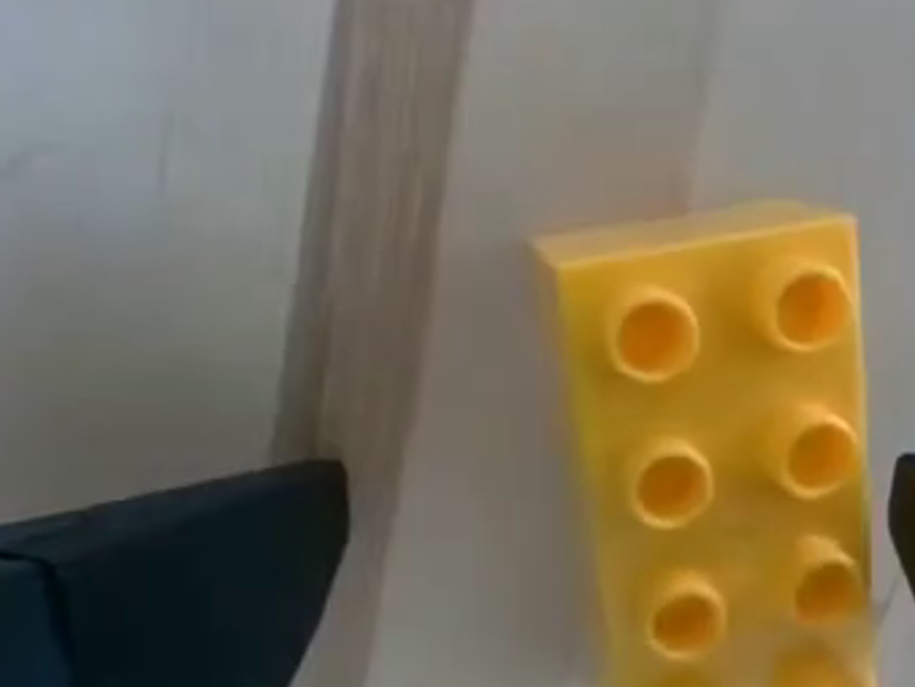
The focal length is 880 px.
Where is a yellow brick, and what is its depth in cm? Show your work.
Position in the image: (724, 488)
Edges: (584, 513), (865, 470)
Apparent size = sqrt((865 - 584)^2 + (513 - 470)^2) = 284 px
Real size: about 2.9 cm
Distance = focal length * real size / apparent size = 880 * 2.9 / 284 = 9.0 cm
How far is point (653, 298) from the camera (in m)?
0.081
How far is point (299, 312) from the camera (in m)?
0.100
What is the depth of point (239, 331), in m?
0.099
